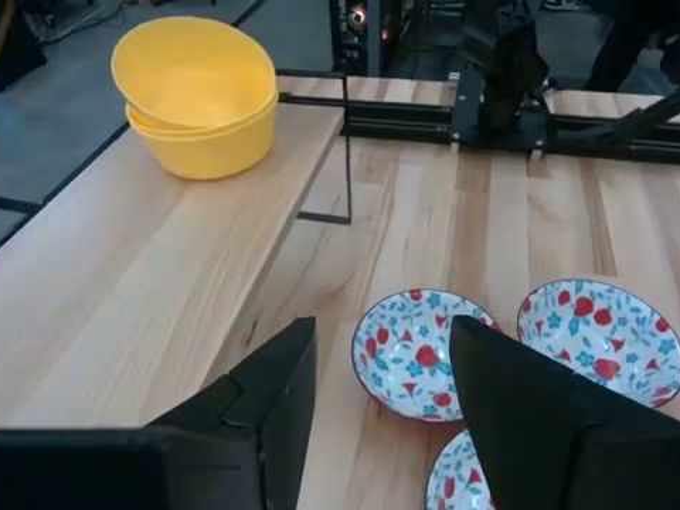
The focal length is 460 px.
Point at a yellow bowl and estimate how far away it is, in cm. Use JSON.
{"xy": [193, 70], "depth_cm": 38.3}
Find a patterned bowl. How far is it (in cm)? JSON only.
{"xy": [590, 325], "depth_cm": 40.0}
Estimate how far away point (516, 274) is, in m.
0.474
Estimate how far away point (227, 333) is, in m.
0.264
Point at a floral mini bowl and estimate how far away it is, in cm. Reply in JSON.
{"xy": [458, 455], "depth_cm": 30.9}
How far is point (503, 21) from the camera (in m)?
0.508
